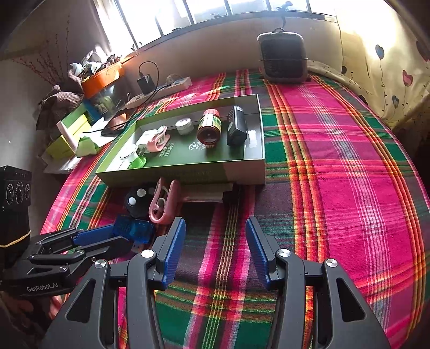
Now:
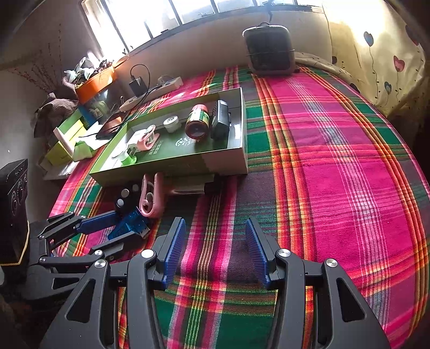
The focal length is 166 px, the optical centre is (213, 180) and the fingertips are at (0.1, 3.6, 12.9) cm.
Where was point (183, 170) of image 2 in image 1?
[197, 176]
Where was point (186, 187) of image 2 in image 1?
[200, 194]
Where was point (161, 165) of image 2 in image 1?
[174, 170]
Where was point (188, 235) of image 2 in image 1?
[205, 244]
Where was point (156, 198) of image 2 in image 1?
[169, 204]
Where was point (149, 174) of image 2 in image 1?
[162, 178]
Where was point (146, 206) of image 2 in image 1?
[156, 211]
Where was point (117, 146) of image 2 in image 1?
[125, 145]
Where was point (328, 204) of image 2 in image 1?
[340, 218]
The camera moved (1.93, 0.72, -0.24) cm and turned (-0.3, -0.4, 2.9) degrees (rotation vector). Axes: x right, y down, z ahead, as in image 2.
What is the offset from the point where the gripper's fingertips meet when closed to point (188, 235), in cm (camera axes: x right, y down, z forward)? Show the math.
Match in image 1: (205, 244)
Lens distortion: small
Corrected for the turn = (205, 244) rotated by (0.3, 0.4, -2.9) degrees = (209, 243)
Parallax in x = 209 - 188 = 21 px
Pixels from centre = 209 - 213 = -4 px
Depth = (focal length * move right - pixels from centre * move ahead) / parallax = (166 * 1.93 - (-4) * (-0.24)) / 21 = (320.38 - 0.96) / 21 = 319.42 / 21 = 15.2 cm
Right of the camera ≈ -2.4 cm
Down from the camera ≈ 5.3 cm
Offset = (right, down, depth) - fingertips = (-2.4, 5.3, 15.2) - (0.1, 3.6, 12.9) = (-2.5, 1.7, 2.3) cm
Between the fingers? no
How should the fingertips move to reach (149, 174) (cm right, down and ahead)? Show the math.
Match in image 1: (162, 178)
Lens distortion: too large to triangulate
Depth ≈ 18.6 cm
Right of the camera ≈ -7.6 cm
Down from the camera ≈ -0.7 cm
Offset = (right, down, depth) - fingertips = (-7.6, -0.7, 18.6) - (0.1, 3.6, 12.9) = (-7.7, -4.3, 5.7) cm
Between the fingers? no
